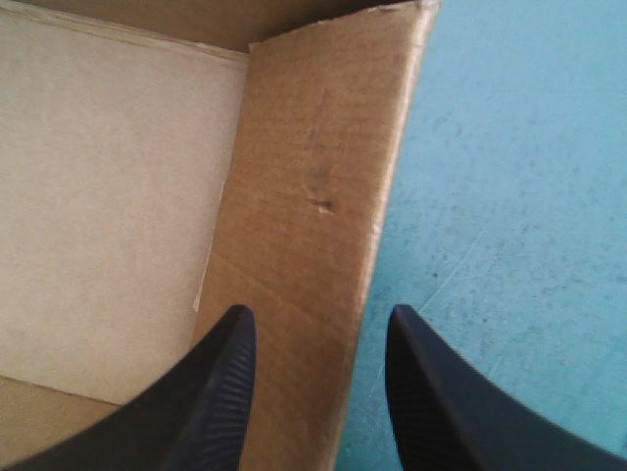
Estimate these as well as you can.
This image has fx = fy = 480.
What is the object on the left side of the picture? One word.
Box
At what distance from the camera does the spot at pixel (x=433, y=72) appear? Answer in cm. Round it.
23 cm
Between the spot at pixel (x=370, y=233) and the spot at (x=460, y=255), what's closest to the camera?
the spot at pixel (x=370, y=233)
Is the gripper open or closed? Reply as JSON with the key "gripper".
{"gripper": "open"}
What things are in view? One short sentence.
An open brown cardboard box, a scuffed blue surface and two dark gripper fingers are in view.
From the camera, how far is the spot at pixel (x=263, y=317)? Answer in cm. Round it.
16 cm
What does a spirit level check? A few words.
Whether a surface is level
